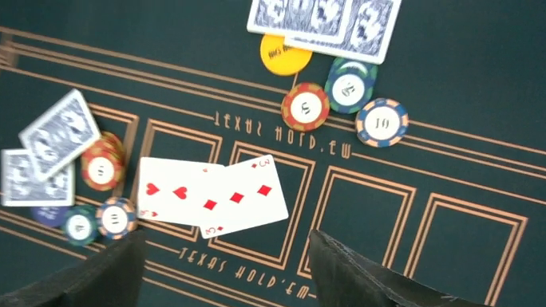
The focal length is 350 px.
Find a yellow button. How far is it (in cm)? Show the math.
Location: (285, 59)
Endpoints: (260, 46), (303, 67)
Apparent size = √((303 - 260)² + (67 - 46)²) = 48 px
Actual size ≈ 4.5 cm
Distance = focal length · actual size / apparent size = 350 · 4.5 / 48 = 32.8 cm
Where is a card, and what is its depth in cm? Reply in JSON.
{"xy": [64, 131], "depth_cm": 36.3}
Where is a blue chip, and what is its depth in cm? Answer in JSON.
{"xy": [47, 214], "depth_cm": 37.9}
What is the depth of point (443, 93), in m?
0.297
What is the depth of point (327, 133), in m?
0.319
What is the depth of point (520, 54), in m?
0.284
